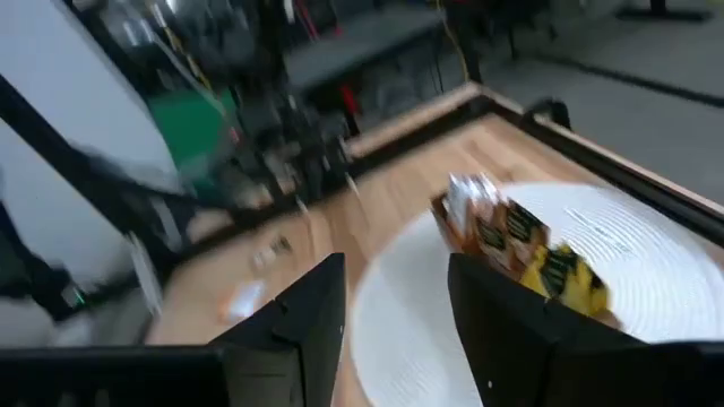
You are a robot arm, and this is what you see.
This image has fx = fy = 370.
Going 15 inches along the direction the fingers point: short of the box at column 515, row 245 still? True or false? false
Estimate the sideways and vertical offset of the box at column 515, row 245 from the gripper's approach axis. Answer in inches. 5.5 inches to the right, 4.5 inches down
